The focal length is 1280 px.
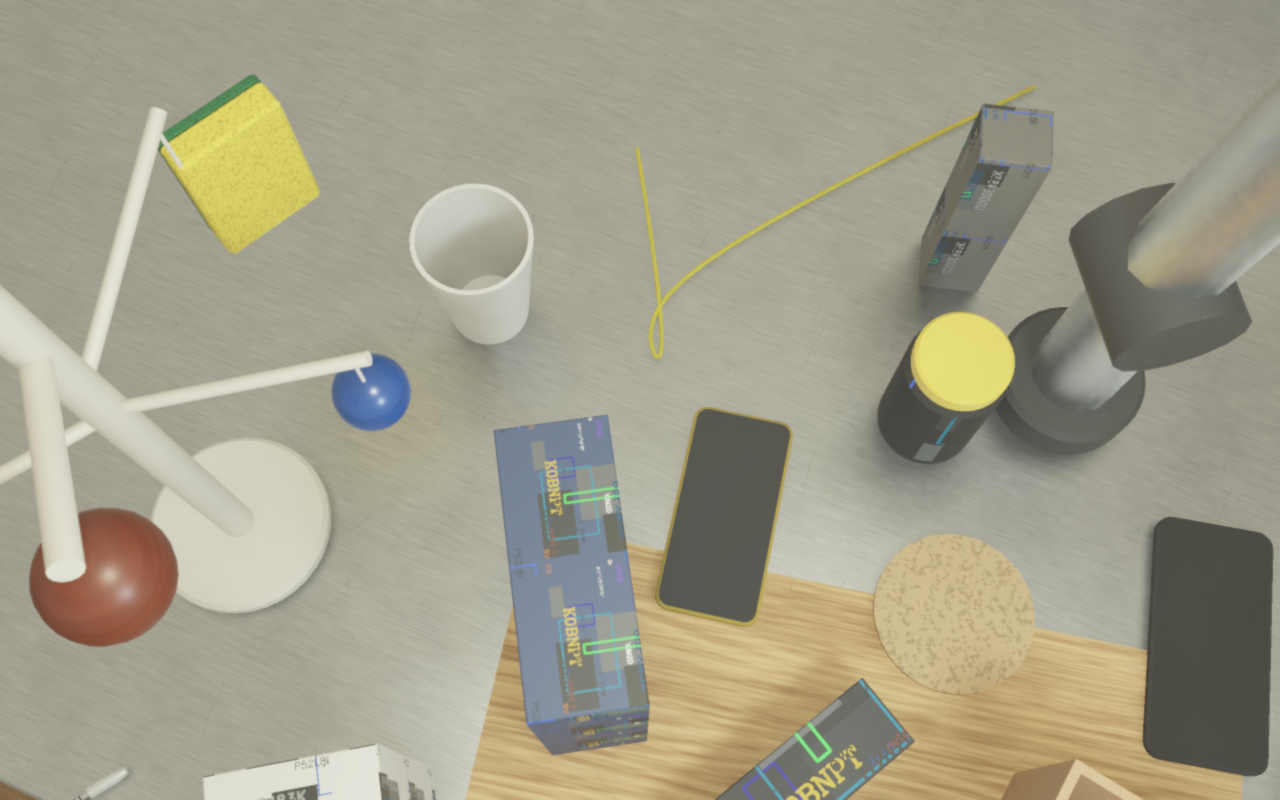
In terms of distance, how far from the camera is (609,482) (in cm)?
65.8

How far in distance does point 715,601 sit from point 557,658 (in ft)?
0.727

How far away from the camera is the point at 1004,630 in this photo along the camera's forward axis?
82.9 cm

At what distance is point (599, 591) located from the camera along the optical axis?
2.097ft

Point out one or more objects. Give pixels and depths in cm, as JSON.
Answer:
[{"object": "jar", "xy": [945, 387], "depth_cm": 76.2}, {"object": "phone", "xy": [724, 517], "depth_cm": 85.0}]

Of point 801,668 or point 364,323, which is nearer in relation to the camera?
point 801,668

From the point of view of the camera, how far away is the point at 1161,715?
2.648 feet

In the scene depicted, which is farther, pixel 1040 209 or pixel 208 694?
pixel 1040 209

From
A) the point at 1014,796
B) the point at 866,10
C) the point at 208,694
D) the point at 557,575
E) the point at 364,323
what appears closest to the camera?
the point at 557,575

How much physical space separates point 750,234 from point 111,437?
0.469 meters

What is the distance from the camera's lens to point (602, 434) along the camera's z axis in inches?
26.26

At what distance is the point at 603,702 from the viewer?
0.621m

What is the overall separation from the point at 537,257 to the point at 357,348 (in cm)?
14.3

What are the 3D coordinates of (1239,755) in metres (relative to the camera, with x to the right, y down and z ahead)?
(0.373, 0.221, 0.799)

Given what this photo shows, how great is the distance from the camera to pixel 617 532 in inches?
25.57

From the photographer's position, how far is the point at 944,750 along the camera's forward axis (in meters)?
0.808

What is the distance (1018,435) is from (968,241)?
0.137 m

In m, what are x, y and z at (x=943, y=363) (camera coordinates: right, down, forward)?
(0.182, -0.022, 0.767)
